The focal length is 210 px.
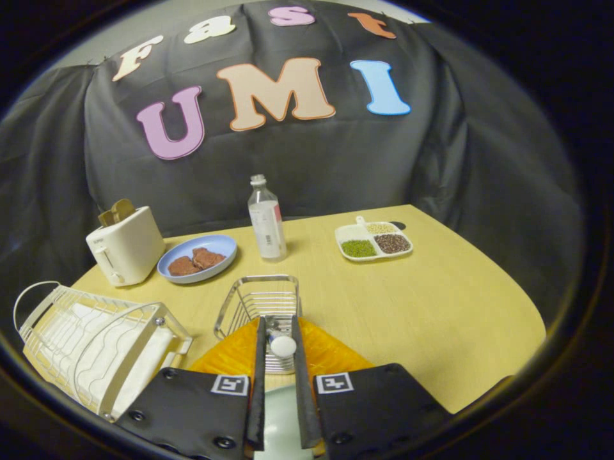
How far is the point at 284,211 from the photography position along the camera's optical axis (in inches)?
30.45

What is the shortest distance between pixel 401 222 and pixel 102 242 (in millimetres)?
774

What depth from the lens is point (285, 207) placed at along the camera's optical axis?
76.7cm

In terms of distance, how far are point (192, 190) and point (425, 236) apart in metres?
0.795

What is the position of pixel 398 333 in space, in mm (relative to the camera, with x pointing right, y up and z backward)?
(135, -162, -242)

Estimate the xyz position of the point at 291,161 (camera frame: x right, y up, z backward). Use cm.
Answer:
(-4.7, 27.5, -69.5)

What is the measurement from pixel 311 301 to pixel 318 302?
0.039 feet

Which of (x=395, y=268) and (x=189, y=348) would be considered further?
(x=395, y=268)

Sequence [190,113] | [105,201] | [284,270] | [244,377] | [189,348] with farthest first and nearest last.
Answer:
[105,201], [190,113], [284,270], [189,348], [244,377]

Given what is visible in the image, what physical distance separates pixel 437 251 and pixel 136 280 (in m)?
0.717

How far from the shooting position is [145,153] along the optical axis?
60.4cm

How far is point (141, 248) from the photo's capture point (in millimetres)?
407

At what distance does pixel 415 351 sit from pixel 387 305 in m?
0.104

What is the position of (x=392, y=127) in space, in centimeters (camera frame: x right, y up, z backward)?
(33.4, 43.8, -65.1)

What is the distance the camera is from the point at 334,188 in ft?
2.447

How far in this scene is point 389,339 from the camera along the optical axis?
9.25 inches

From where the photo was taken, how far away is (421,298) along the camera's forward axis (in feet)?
0.962

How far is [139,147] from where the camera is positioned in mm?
587

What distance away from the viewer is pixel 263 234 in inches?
16.93

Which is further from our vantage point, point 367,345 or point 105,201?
point 105,201

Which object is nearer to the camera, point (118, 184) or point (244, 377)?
point (244, 377)

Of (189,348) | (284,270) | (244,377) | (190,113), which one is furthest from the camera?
(190,113)

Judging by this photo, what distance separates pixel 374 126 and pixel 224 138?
54.2 cm
